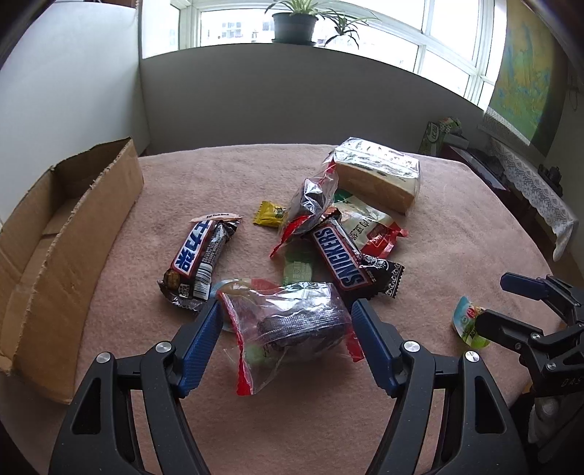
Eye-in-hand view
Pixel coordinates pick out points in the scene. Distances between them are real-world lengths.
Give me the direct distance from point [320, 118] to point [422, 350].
Around 79.8 centimeters.
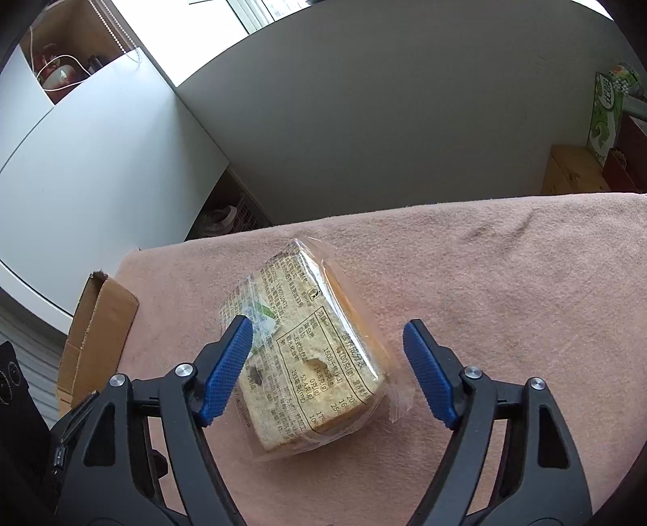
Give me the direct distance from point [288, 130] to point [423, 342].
Around 64.3 centimeters.
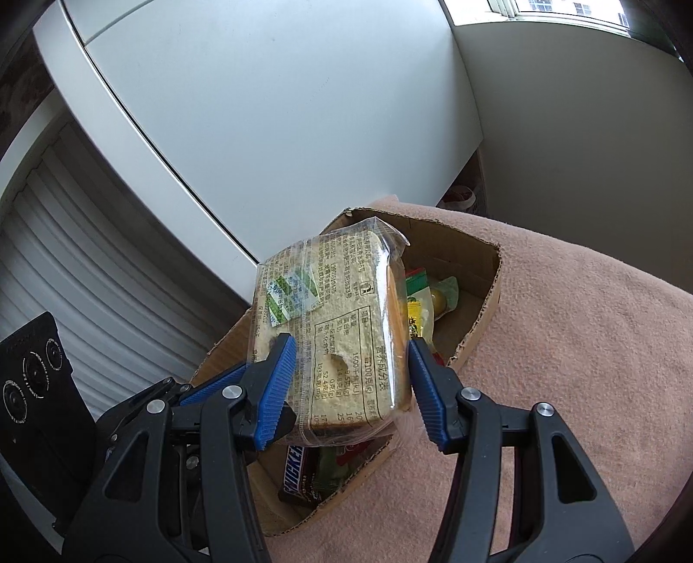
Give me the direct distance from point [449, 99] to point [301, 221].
Around 41.5 centimeters.
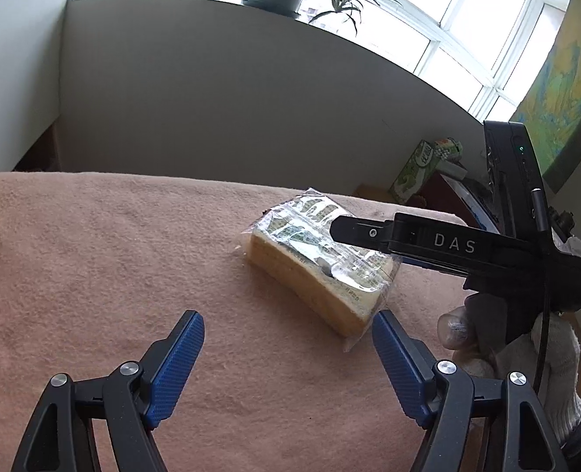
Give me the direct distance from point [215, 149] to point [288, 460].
Around 70.8 centimeters.
